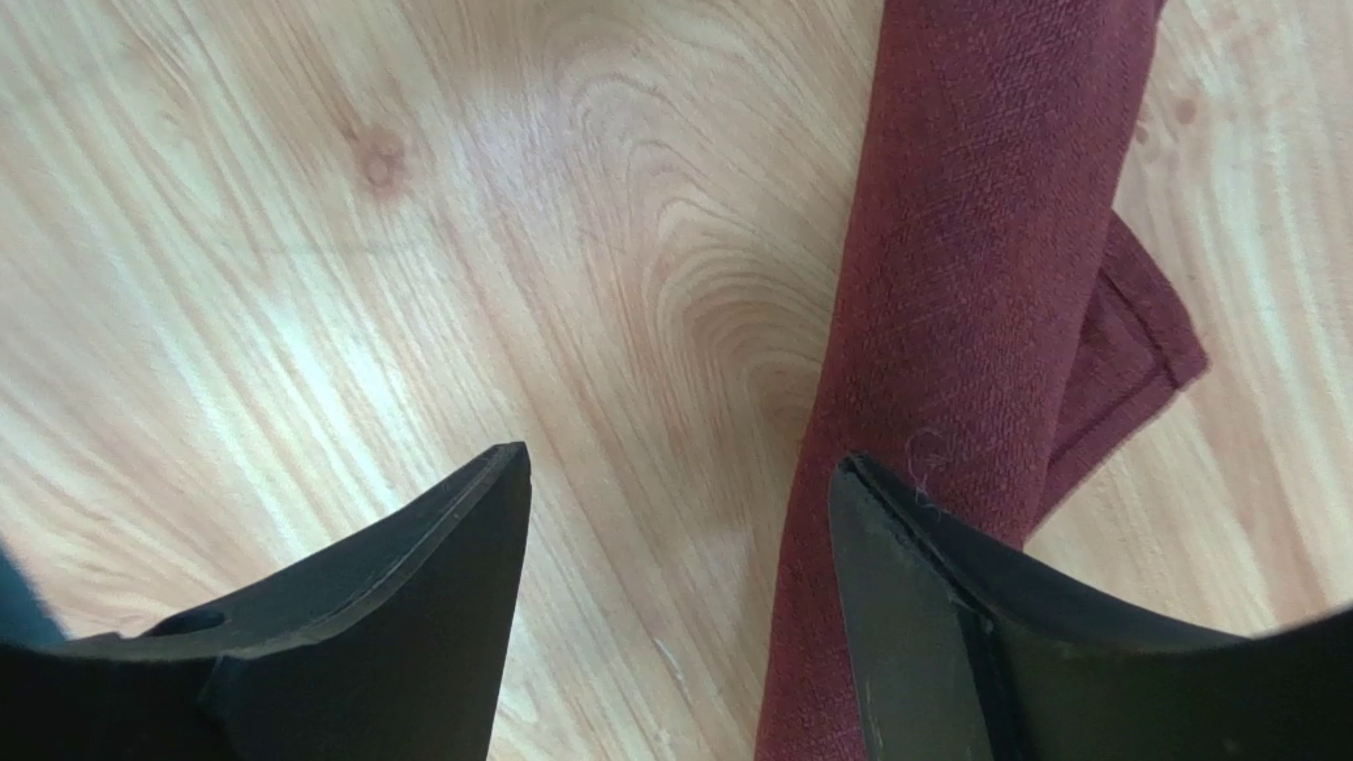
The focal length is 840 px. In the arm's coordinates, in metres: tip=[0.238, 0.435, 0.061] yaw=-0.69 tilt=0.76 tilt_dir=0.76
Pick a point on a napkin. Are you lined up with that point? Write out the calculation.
Napkin: pixel (992, 201)
Spot straight below the gripper: (656, 423)
Offset right in the image ~ 0.063 m
Offset up in the image ~ 0.048 m
Image right, in the arm's axes = (cos(yaw), sin(yaw)) = (cos(-0.69), sin(-0.69)) = (0.771, -0.637)
Image up, in the arm's axes = (-sin(yaw), cos(yaw)) = (0.637, 0.771)
Move = offset right * image right + offset up * image up = 0.063 * (0.771, -0.637) + 0.048 * (0.637, 0.771) = (0.079, -0.003) m
Goal = tip + move = (0.238, 0.435) + (0.079, -0.003) = (0.317, 0.432) m
Distance to move = sqrt(0.079**2 + (-0.003)**2) = 0.079 m
Lined up (within 0.02 m)? 0.079 >= 0.02, so no
